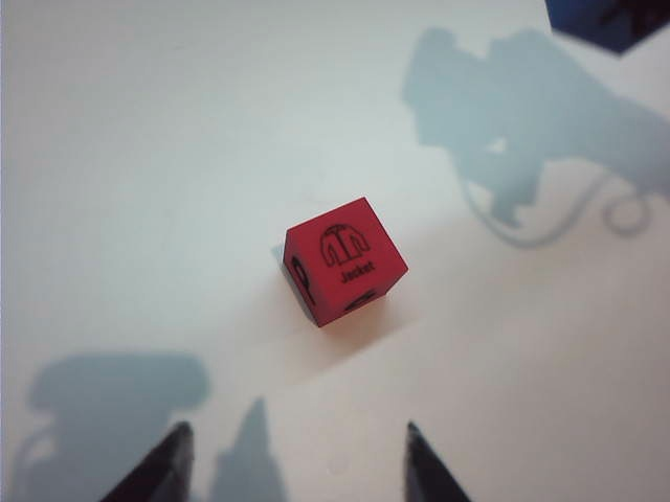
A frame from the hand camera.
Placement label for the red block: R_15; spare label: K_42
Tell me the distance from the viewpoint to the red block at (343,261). 261 millimeters.
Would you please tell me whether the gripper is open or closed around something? The gripper's fingers are apart and not holding anything.
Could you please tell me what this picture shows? It shows a small red block with a jacket drawing and the word "Jacket" on it, resting on a pale surface with the gripper's fingers at the bottom edge.
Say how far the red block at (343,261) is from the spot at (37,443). 188 millimeters or so.
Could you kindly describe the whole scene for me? A red block printed with black markings sits on a plain, pale surface near the middle of the view. Bluish-grey shadows fall across the surface at the upper right and lower left. Two dark gripper fingertips show at the bottom, and part of a dark blue object is visible in the top right corner.
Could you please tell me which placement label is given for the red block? R_15
